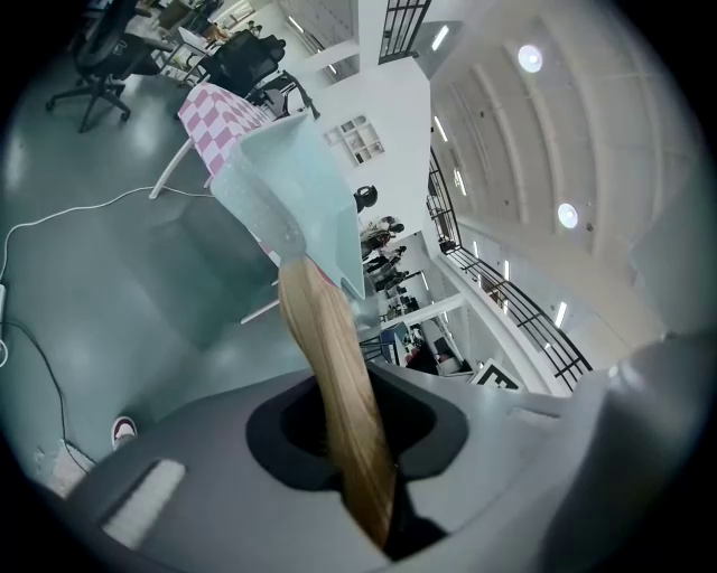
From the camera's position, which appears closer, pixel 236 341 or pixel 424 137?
pixel 236 341

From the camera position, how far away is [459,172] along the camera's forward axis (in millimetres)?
6433

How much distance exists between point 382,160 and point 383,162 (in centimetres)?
5.5

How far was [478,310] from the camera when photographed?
11.321 feet

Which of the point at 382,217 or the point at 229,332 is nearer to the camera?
the point at 229,332

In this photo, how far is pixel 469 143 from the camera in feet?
16.246

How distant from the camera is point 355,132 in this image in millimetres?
2891

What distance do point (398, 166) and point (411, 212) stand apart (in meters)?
1.141

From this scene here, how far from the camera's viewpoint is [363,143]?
119.00 inches

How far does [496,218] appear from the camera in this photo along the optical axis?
5928 millimetres

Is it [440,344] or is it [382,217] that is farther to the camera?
[382,217]

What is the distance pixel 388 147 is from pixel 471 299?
13.533 ft

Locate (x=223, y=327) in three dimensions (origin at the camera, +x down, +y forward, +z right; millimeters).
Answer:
(270, 889, -816)

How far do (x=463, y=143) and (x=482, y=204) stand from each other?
289.0 cm

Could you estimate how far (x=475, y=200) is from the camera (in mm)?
6732

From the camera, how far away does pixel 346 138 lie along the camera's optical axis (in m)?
2.959

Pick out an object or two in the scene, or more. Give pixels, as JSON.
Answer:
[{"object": "handle", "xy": [336, 381]}, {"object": "pan", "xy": [297, 190]}]

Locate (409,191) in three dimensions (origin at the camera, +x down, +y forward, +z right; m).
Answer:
(-2.201, 3.617, 1.316)
